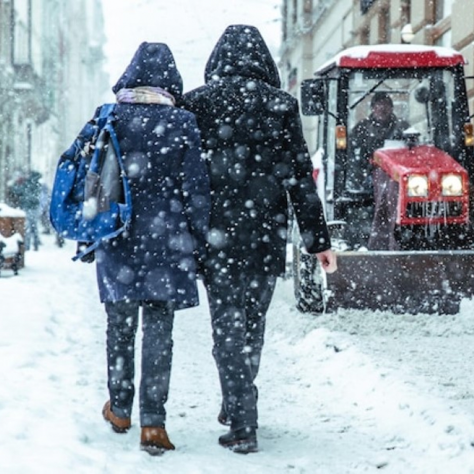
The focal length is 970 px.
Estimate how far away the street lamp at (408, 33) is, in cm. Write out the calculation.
Opposite edges: (407, 23), (407, 43)
Physical size ≈ 20.0 cm
Size in pixels = 43 − 23 = 20 px
Depth = focal length × physical size ÷ size in pixels = 970 × 20.0 ÷ 20 = 970.0 cm
